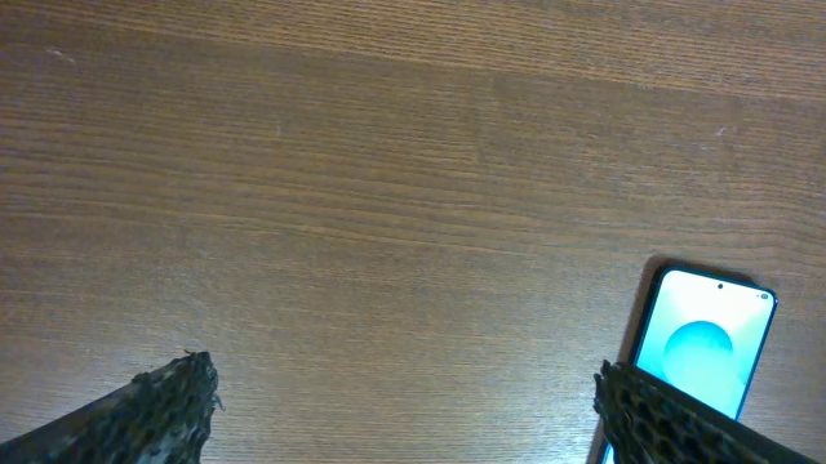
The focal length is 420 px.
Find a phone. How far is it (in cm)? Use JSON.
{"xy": [710, 311], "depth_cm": 25.6}
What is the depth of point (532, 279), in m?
0.256
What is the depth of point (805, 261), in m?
0.265
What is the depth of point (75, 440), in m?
0.059
